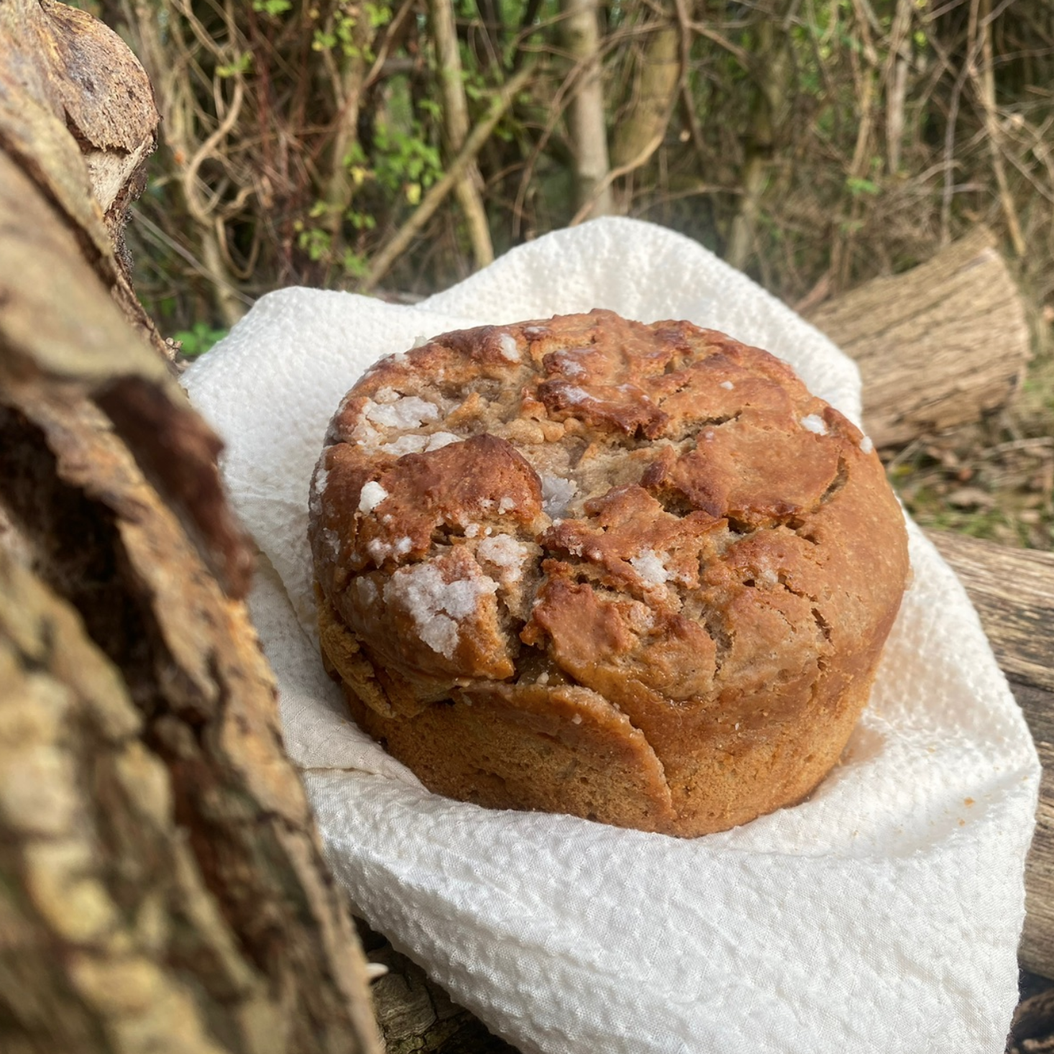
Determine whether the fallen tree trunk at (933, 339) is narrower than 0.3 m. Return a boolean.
True
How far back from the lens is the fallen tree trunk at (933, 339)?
Roughly 0.970 m
